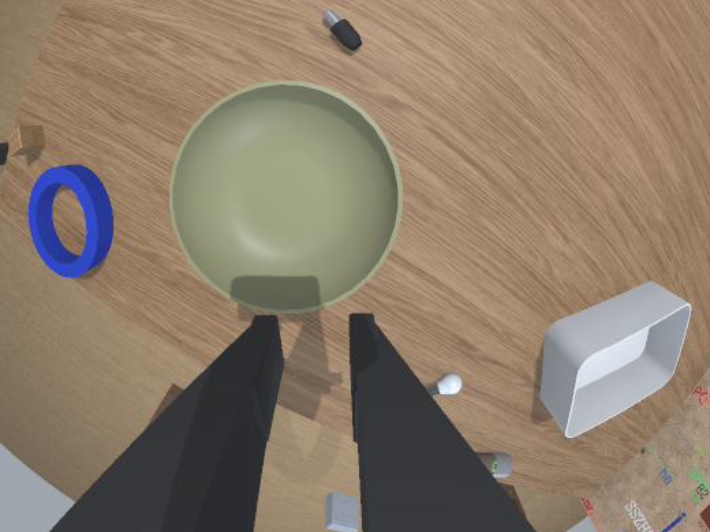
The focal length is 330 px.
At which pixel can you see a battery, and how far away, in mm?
[497,463], 324 mm

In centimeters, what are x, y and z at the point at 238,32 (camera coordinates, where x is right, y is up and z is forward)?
(-8.6, 17.7, 19.2)

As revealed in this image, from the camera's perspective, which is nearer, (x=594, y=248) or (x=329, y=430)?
(x=594, y=248)

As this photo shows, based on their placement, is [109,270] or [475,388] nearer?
[109,270]

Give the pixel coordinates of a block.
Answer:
(26,139)

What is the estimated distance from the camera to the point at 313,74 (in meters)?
0.208

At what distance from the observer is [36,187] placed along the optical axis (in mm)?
194

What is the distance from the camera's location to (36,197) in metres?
0.197

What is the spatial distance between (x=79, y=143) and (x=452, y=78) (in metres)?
0.322

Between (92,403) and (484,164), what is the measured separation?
94.16 inches

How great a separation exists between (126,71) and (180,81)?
0.059 m

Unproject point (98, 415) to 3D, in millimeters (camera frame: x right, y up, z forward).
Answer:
(-1691, -972, 1534)

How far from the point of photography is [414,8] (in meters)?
0.192

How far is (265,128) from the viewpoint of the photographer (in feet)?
0.693

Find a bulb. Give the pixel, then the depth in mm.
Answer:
(447, 385), 284 mm

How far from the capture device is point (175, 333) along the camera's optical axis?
10.78 inches

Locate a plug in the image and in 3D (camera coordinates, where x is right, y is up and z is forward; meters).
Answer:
[343,30], at (-0.007, 0.163, 0.186)

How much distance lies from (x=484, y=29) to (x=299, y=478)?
2.171m

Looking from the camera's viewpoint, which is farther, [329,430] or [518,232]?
[329,430]

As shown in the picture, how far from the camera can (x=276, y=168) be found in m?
0.227

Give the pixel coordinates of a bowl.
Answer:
(286, 197)

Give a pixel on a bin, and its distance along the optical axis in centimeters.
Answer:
(616, 366), 31.3 centimeters

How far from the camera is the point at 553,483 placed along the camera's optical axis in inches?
15.88
